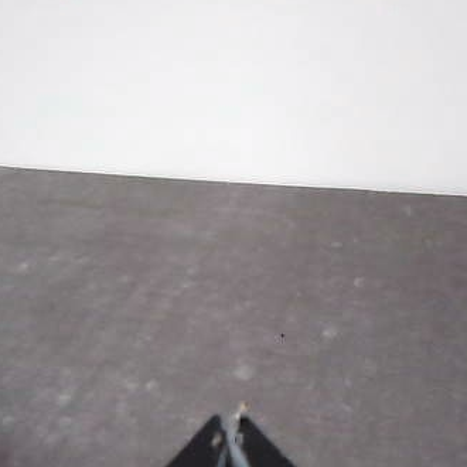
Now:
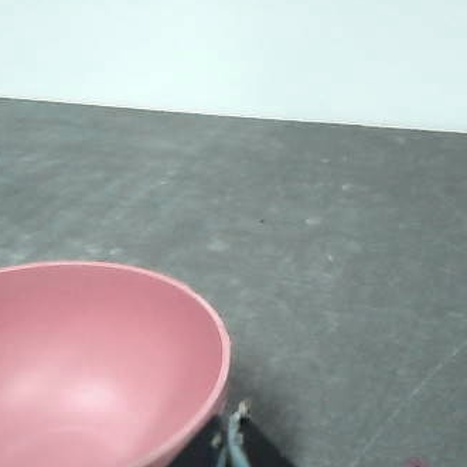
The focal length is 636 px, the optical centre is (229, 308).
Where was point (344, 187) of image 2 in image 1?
[356, 282]
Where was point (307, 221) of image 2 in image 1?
[325, 333]
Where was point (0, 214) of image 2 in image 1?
[41, 340]
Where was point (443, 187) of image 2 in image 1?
[450, 279]
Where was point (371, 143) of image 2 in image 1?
[379, 216]
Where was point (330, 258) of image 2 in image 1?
[348, 384]
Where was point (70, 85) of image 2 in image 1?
[84, 155]
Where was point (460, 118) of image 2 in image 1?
[465, 180]
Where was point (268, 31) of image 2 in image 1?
[274, 105]
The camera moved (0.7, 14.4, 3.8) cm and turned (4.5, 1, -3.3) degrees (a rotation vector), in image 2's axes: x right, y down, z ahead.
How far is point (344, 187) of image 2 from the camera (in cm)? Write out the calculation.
In image 1: (356, 282)
Lens distortion: small
Without the rotation = (356, 282) rotated by (-4.5, -1, 3.3) degrees = (344, 339)
Shift in y = 339 − 187 = 152 px
Pixels from centre = 339 − 308 = 31 px
Depth = (focal length × move down − pixels from centre × move ahead) ÷ shift = (636 × 14.4 − 31 × 3.8) ÷ 152 = (9158.4 − 117.8) ÷ 152 = 9040.6 ÷ 152 = 59.5 cm
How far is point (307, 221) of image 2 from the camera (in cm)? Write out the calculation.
In image 1: (325, 333)
Lens distortion: small
Without the rotation = (325, 333) rotated by (-4.5, -1, 3.3) degrees = (311, 388)
Shift in y = 388 − 221 = 167 px
Pixels from centre = 388 − 308 = 80 px
Depth = (focal length × move down − pixels from centre × move ahead) ÷ shift = (636 × 14.4 − 80 × 3.8) ÷ 167 = (9158.4 − 304) ÷ 167 = 8854.4 ÷ 167 = 53.0 cm
